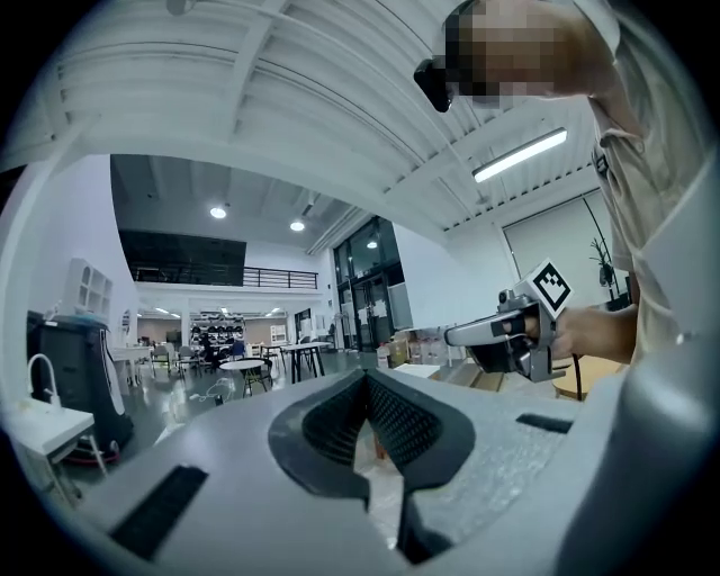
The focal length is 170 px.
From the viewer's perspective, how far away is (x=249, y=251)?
21.066 feet

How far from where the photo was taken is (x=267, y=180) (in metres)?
5.057

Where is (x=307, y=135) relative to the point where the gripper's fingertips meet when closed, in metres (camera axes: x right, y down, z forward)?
(-0.498, -1.419, 1.110)

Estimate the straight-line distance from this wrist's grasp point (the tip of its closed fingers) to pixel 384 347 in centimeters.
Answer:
383.4

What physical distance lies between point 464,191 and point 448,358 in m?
2.868

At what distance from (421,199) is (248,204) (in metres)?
6.808

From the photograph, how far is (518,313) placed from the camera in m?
0.175

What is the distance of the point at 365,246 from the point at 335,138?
504.3 cm

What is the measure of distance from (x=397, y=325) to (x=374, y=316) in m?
0.992

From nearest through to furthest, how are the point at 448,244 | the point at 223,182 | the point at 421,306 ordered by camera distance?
the point at 448,244 → the point at 421,306 → the point at 223,182

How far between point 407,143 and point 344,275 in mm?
5914

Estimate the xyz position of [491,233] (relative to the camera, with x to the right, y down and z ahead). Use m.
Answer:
(2.554, -0.992, 2.775)

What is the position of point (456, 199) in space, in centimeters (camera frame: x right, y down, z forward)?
(152.9, -135.6, 234.9)

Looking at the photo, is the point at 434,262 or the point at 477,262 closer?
the point at 477,262

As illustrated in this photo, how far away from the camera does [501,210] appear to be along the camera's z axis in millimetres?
2512

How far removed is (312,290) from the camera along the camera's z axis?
25.032ft

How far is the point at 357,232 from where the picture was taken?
21.868ft

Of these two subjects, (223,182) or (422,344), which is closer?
(422,344)

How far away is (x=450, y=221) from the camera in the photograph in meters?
3.030

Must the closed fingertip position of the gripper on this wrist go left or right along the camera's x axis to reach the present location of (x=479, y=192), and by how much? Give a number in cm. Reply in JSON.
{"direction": "right", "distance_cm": 158.5}

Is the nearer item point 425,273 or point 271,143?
point 271,143

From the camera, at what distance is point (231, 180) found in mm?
4568

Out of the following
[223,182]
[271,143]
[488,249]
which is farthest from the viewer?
[223,182]

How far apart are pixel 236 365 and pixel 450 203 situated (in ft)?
12.413

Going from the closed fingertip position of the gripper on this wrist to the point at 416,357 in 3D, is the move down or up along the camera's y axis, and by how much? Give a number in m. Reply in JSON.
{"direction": "down", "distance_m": 1.504}

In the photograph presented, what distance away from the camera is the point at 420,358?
10.694 feet

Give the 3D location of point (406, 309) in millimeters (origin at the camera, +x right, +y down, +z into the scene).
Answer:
(1314, 754, 4744)
